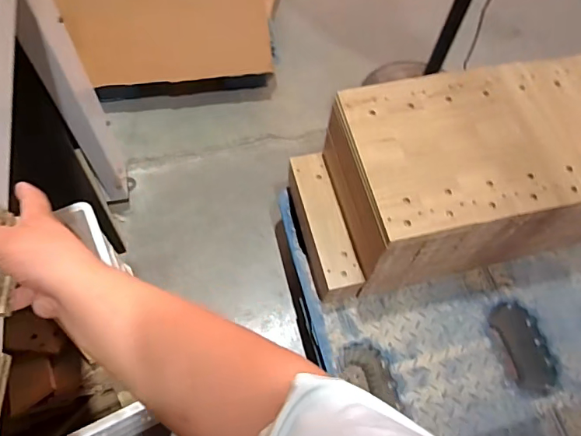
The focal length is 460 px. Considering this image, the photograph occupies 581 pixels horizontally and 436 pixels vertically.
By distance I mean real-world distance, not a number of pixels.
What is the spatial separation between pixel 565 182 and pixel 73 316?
37.11 inches

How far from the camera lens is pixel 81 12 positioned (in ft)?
4.981

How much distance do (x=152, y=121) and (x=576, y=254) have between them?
139.3cm

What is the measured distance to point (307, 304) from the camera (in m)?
1.187

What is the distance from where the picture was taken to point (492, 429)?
108.9cm

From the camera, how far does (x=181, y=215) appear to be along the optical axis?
143.1 centimetres

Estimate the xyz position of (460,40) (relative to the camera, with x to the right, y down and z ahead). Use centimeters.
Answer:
(49.8, -51.7, 134.4)

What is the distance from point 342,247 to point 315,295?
16.3 centimetres

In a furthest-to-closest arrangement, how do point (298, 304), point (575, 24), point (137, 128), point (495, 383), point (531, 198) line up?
point (575, 24) > point (137, 128) > point (298, 304) > point (495, 383) > point (531, 198)

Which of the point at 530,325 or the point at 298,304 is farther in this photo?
the point at 298,304

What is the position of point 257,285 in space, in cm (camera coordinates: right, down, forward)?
(-9.8, 20.3, 138.1)

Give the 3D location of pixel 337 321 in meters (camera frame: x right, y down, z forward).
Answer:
(0.118, 0.261, 1.165)

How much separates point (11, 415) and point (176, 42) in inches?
49.04

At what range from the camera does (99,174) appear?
120.6cm

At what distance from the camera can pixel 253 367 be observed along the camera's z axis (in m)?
0.320

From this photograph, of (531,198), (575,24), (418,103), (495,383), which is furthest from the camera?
(575,24)

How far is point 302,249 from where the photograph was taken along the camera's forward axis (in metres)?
1.248

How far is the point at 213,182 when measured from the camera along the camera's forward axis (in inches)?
58.38

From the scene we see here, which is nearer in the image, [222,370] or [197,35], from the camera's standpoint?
[222,370]

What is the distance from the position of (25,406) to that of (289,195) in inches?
30.84

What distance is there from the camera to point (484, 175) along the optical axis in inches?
37.17

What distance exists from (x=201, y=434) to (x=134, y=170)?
1.319m

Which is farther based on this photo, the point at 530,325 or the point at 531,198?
the point at 530,325
